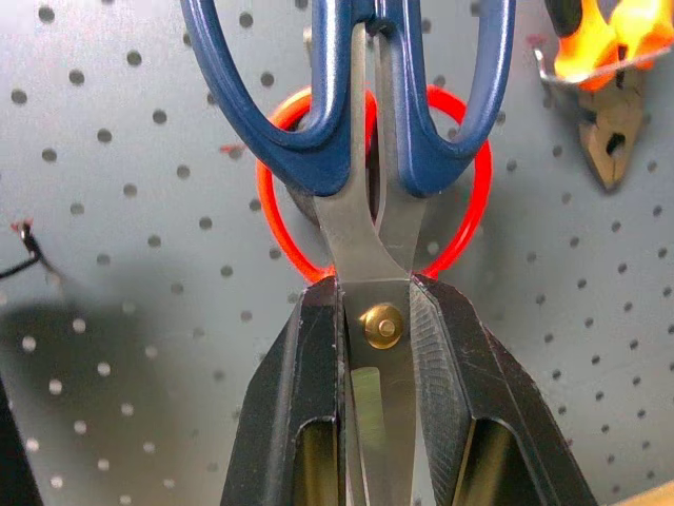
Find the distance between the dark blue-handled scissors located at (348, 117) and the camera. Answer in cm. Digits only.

8.7

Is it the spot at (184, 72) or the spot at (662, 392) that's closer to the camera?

spot at (184, 72)

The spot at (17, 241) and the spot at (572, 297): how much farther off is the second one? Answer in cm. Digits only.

4.6

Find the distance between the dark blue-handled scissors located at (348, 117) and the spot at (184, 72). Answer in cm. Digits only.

14.1

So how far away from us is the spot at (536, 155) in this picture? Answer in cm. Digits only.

21.9

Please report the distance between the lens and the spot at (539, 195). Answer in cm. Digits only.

22.5

